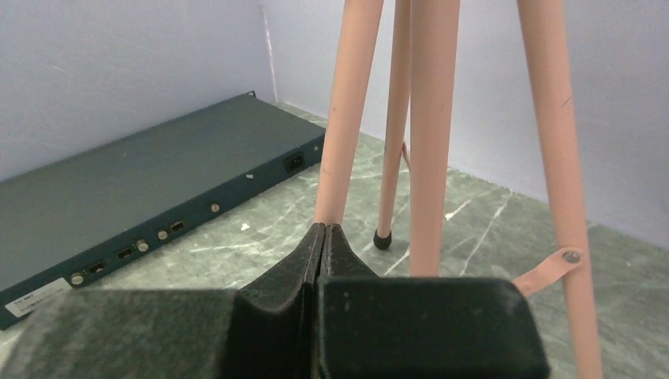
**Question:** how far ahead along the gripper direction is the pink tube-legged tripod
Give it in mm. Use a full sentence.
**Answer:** The along-axis distance from the fingertips to the pink tube-legged tripod works out to 32 mm.

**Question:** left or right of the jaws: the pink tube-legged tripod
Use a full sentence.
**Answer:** To center on the pink tube-legged tripod, the arm must translate right.

